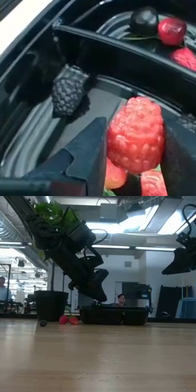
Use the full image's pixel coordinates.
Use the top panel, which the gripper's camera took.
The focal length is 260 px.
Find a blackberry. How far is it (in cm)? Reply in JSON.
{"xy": [69, 90], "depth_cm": 18.5}
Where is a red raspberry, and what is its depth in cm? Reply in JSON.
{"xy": [136, 130], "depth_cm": 9.5}
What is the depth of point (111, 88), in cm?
19.8
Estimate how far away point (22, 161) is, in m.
0.170
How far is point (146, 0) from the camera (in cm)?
22.3
